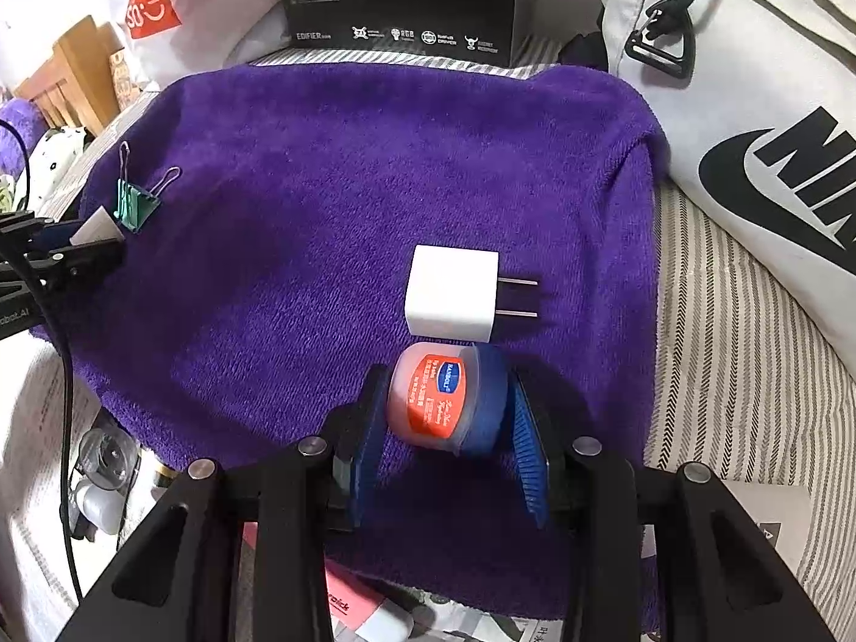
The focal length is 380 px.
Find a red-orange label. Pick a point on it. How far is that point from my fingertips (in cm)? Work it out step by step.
Where the fingertips would meet: pixel (453, 382), depth ≈ 12.9 cm
Red-orange label: pixel (437, 386), depth ≈ 10.6 cm
Forward = object depth − fingertip depth = 10.6 − 12.9 = -2.3 cm
Right of the fingertips ≈ -0.5 cm
Down from the fingertips ≈ -0.5 cm
Total distance = √(forward² + right² + down²) = √((-2.3)² + (-0.5)² + (-0.5)²) = 2.4 cm
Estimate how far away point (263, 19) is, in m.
0.255
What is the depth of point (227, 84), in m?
0.203
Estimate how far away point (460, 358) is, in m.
0.113
